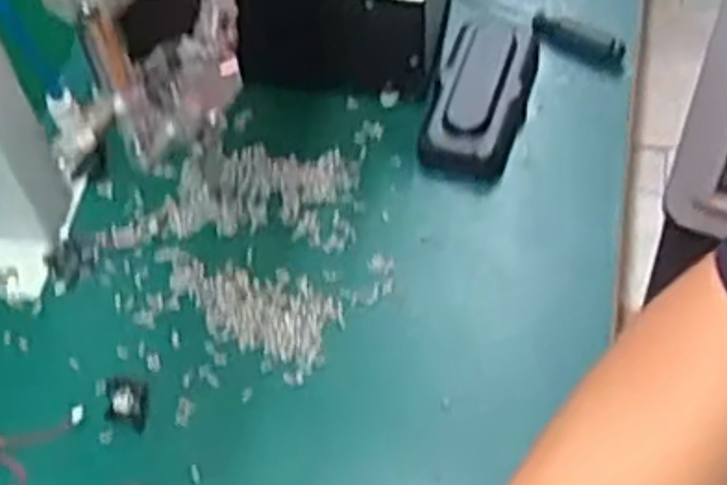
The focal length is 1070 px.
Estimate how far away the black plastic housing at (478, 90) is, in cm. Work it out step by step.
Endpoints: (507, 20), (455, 179)
Physical span: about 9.8 cm
Span in pixels = sqrt((507 - 455)^2 + (179 - 20)^2) = 167 px
Depth = focal length * physical span / span in pixels = 1070 * 9.8 / 167 = 62.8 cm
